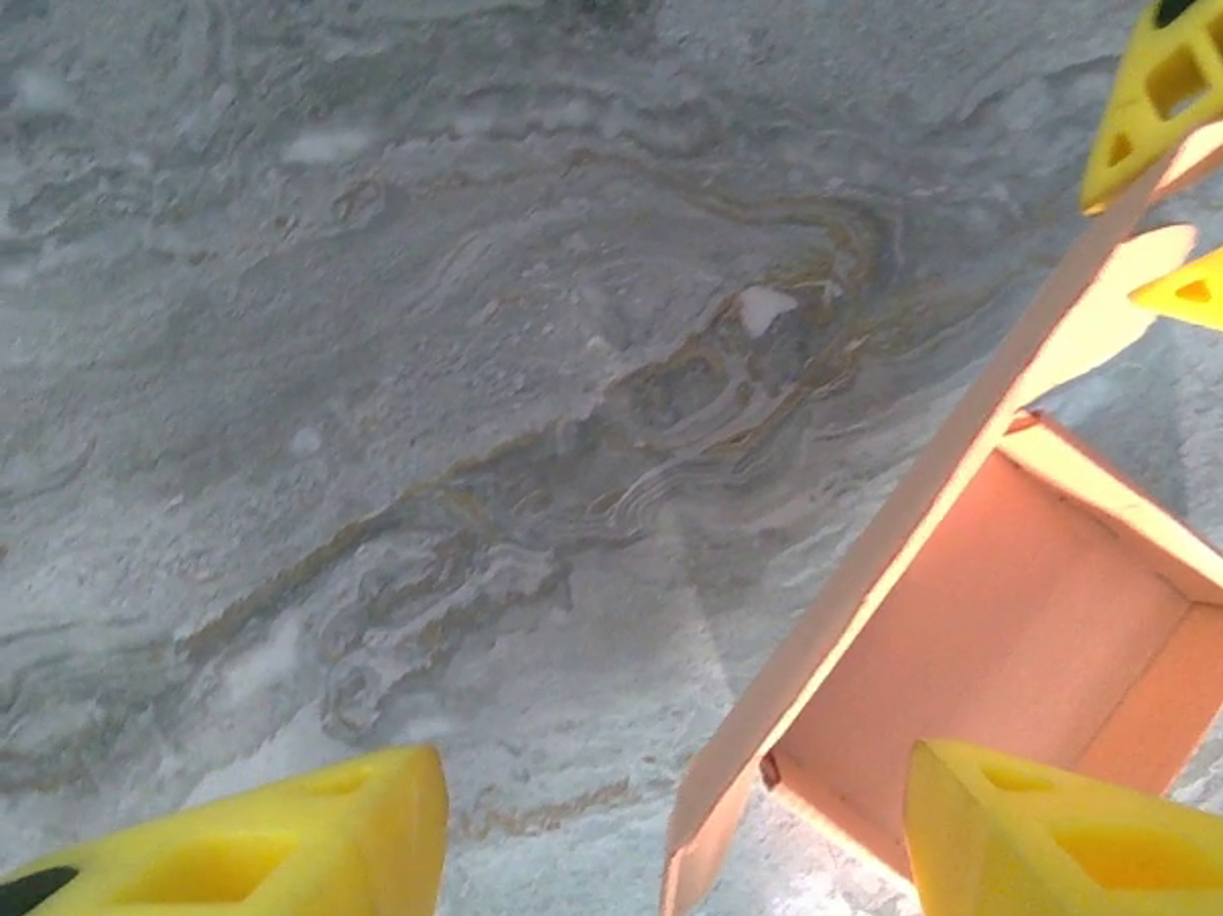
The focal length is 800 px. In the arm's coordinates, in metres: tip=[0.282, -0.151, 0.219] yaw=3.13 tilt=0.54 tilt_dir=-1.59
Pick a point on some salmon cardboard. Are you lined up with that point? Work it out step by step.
Salmon cardboard: pixel (1022, 608)
Where the gripper would land: (667, 636)
Offset right in the picture ≈ 0.133 m
Offset up in the picture ≈ 0.011 m
Picture right, in the arm's axes = (cos(yaw), sin(yaw)) = (cos(3.13), sin(3.13)) = (-1.000, 0.012)
Picture up, in the arm's axes = (-sin(yaw), cos(yaw)) = (-0.012, -1.000)
Move = offset right * picture right + offset up * picture up = 0.133 * (-1.000, 0.012) + 0.011 * (-0.012, -1.000) = (-0.133, -0.009) m
Goal = tip + move = (0.282, -0.151) + (-0.133, -0.009) = (0.149, -0.160) m
Length of the move = sqrt((-0.133)^2 + (-0.009)^2) = 0.133 m
Lined up (within 0.02 m)? 0.133 >= 0.02, so no
